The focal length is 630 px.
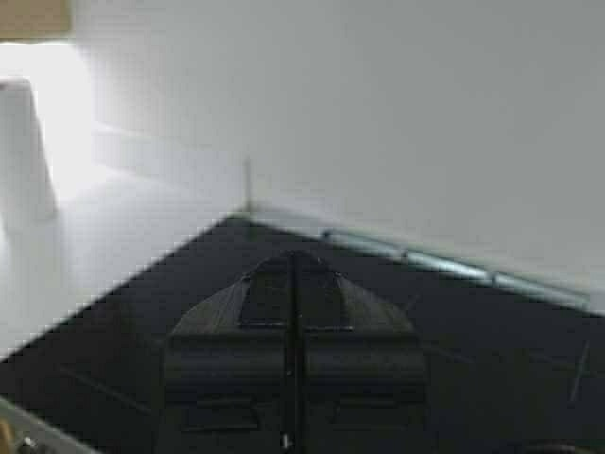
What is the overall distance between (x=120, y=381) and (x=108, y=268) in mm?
293

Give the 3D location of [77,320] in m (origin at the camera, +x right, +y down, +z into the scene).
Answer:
(-0.316, 0.100, 0.875)

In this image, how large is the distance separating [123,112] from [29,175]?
0.236 m

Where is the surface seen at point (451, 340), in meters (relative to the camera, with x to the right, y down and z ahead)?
(0.189, 0.118, 0.812)

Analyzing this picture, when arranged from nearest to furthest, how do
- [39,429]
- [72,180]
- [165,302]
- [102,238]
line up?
[39,429] < [165,302] < [102,238] < [72,180]

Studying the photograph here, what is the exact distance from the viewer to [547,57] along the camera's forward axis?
793mm

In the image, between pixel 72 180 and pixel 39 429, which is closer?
pixel 39 429

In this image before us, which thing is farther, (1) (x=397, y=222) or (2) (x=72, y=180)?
(2) (x=72, y=180)

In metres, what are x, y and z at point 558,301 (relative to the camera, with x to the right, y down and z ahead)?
(0.356, 0.075, 0.885)

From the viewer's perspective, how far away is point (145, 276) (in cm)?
97.5

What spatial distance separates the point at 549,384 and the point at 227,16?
2.413 ft

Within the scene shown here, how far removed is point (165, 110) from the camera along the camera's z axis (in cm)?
119.4

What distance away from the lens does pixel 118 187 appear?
1.293 meters

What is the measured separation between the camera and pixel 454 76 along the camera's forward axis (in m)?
0.867

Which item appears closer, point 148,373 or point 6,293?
point 148,373

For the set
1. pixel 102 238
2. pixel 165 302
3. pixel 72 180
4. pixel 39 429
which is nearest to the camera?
pixel 39 429

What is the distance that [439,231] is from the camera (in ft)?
3.243

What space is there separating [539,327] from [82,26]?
3.257 ft

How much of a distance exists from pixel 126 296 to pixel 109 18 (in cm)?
56.4

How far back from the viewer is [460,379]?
744 mm

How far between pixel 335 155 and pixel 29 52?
749 millimetres

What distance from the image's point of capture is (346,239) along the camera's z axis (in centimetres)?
105.8

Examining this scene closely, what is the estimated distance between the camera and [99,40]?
1.210 meters
